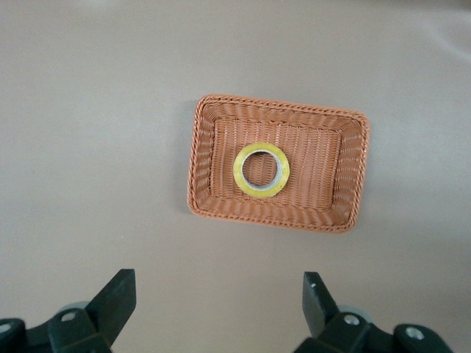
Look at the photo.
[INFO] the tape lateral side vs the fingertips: right
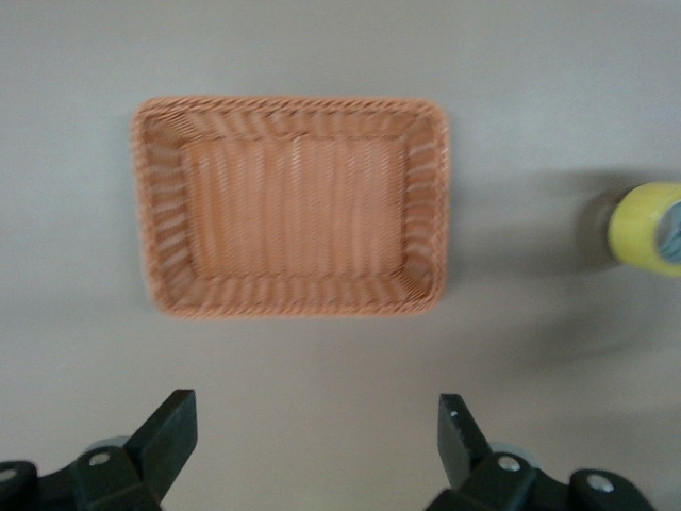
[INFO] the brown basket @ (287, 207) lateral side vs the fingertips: left
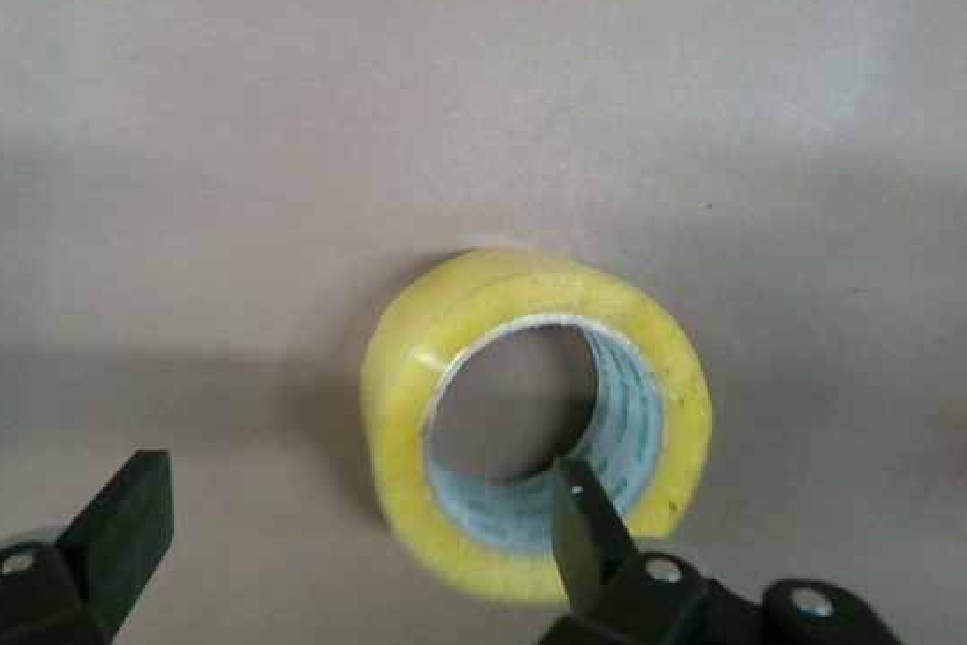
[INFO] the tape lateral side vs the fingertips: right
